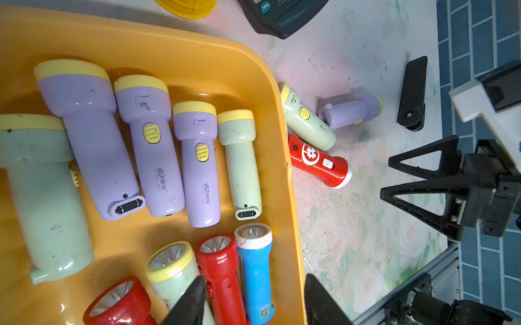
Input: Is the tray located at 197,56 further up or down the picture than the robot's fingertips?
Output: up
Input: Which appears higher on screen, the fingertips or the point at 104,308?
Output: the fingertips
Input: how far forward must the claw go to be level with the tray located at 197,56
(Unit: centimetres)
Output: 13.6 cm
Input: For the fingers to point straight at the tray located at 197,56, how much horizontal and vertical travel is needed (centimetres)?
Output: 5.4 cm left, 10.3 cm up
